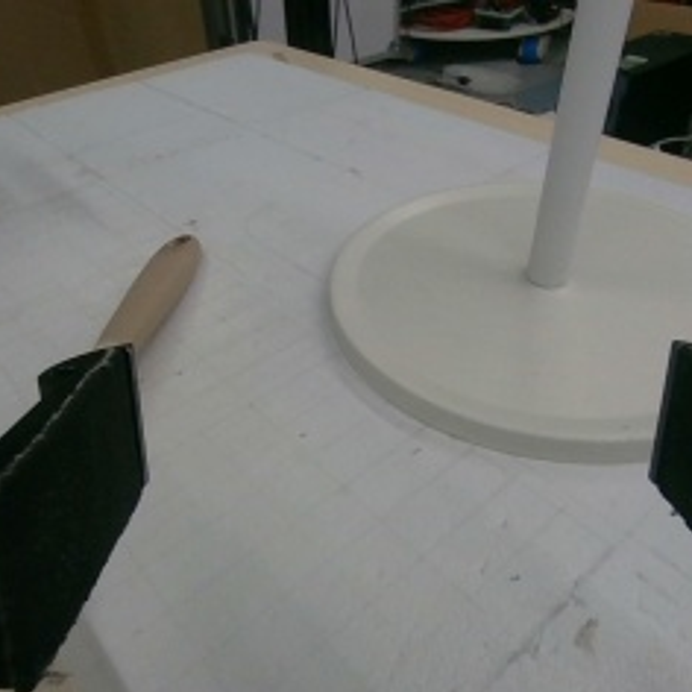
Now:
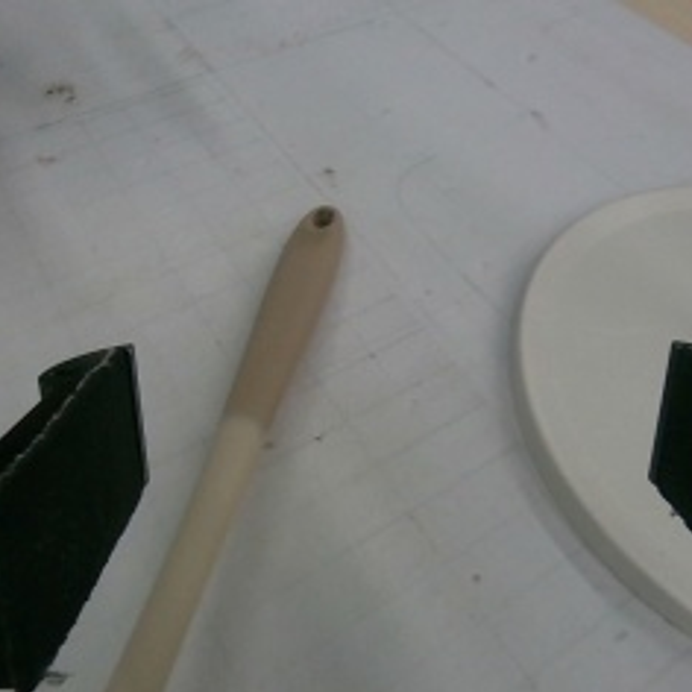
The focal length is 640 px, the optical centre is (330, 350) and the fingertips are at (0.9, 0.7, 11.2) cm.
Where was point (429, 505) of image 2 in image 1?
[266, 398]
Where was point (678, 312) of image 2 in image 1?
[453, 255]
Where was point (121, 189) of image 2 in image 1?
[28, 253]
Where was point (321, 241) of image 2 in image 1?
[178, 251]
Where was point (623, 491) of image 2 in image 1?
[413, 359]
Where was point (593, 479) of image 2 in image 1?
[390, 356]
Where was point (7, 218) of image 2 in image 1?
out of view
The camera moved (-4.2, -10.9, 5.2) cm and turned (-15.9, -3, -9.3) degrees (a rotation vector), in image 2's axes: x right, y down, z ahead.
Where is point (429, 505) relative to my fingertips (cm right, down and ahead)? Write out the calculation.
In image 1: (266, 398)
Lens distortion: small
With the camera's turn undone = (266, 398) rotated by (15.9, 3, 9.3) degrees = (306, 211)
Disparity in y = 211 - 505 = -294 px
Pixels from centre = 211 - 350 = -139 px
Depth = (focal length * move down - pixels from centre * move ahead) / disparity = (640 * (-10.9) - (-139) * 5.2) / (-294) = (-6976 - (-722.8)) / (-294) = -6253.2 / (-294) = 21.3 cm
Right of the camera = (x - centre x) * depth / focal length = (429 - 330) * 21.3 / 640 = 3.3 cm
Down from the camera = (y - centre y) * depth / focal length = (505 - 350) * 21.3 / 640 = 5.2 cm
From the fingertips = (right, down, depth) - fingertips = (3.3, 5.2, 21.3) - (0.9, 0.7, 11.2) = (2.4, 4.5, 10.1) cm
If I closed now, would that point be between the fingertips? no
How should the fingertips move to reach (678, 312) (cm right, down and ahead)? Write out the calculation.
In image 1: (453, 255)
Lens distortion: small
With the camera's turn undone = (453, 255) rotated by (15.9, 3, 9.3) degrees = (530, 86)
Disparity in y = 86 - 312 = -226 px
Pixels from centre = 86 - 350 = -264 px
Depth = (focal length * move down - pixels from centre * move ahead) / disparity = (640 * (-10.9) - (-264) * 5.2) / (-226) = (-6976 - (-1372.8)) / (-226) = -5603.2 / (-226) = 24.8 cm
Right of the camera = (x - centre x) * depth / focal length = (678 - 330) * 24.8 / 640 = 13.5 cm
Down from the camera = (y - centre y) * depth / focal length = (312 - 350) * 24.8 / 640 = -1.5 cm
From the fingertips = (right, down, depth) - fingertips = (13.5, -1.5, 24.8) - (0.9, 0.7, 11.2) = (12.6, -2.2, 13.6) cm
If I closed now, would that point be between the fingertips? no
